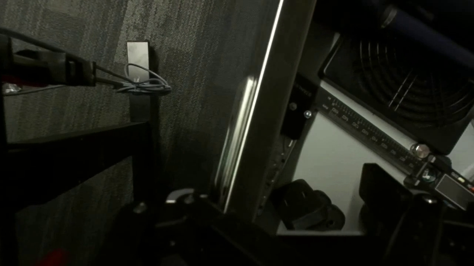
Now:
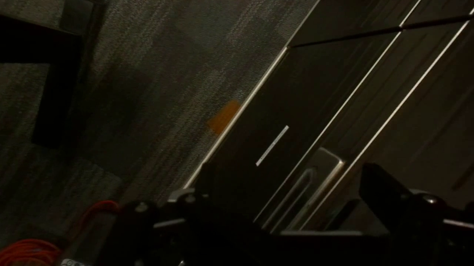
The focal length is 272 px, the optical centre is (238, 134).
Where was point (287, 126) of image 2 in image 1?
hidden
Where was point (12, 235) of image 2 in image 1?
out of view
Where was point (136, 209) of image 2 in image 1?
on the gripper
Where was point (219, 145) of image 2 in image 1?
hidden
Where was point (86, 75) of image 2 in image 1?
[158, 150]
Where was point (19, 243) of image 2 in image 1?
out of view
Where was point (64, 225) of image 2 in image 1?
out of view
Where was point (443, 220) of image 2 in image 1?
on the gripper
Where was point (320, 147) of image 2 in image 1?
hidden
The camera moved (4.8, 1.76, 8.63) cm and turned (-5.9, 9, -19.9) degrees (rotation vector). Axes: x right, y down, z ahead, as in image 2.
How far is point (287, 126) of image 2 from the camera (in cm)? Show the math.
Match in image 1: hidden, so can't triangulate
Depth by eye ≈ 48.0 cm
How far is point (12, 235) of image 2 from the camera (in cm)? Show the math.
Match in image 1: out of view, so can't triangulate
Depth by eye ≈ 92.5 cm
